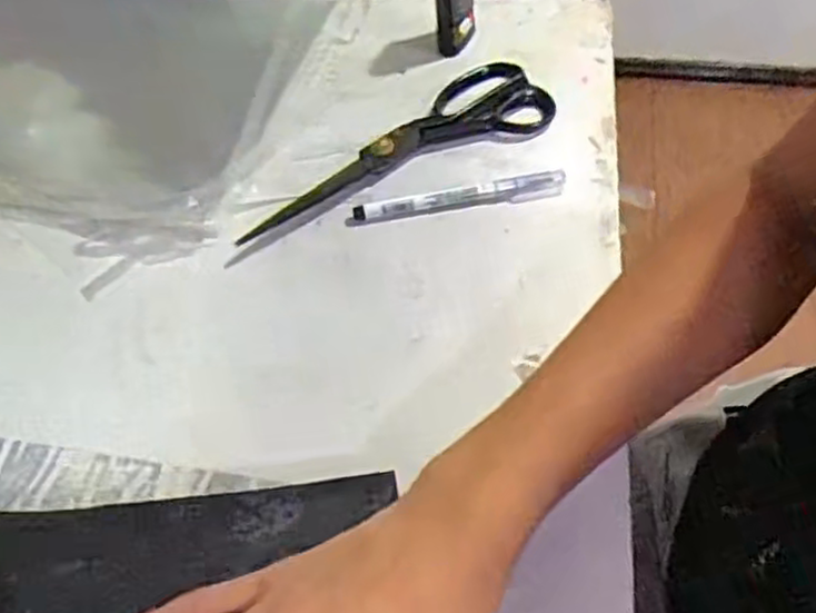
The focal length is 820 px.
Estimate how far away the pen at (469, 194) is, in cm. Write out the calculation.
Opposite edges: (350, 214), (565, 181)
Physical span across the view ≈ 14.3 cm
Apparent span = √((565 − 350)² + (214 − 181)²) = 218 px
Distance from the camera = focal length × physical span ÷ apparent span = 820 × 14.3 ÷ 218 = 53.8 cm
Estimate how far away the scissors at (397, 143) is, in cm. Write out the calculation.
Opposite edges: (239, 239), (552, 119)
Physical span across the view ≈ 23.2 cm
Apparent span = √((552 − 239)² + (239 − 119)²) = 335 px
Distance from the camera = focal length × physical span ÷ apparent span = 820 × 23.2 ÷ 335 = 56.8 cm
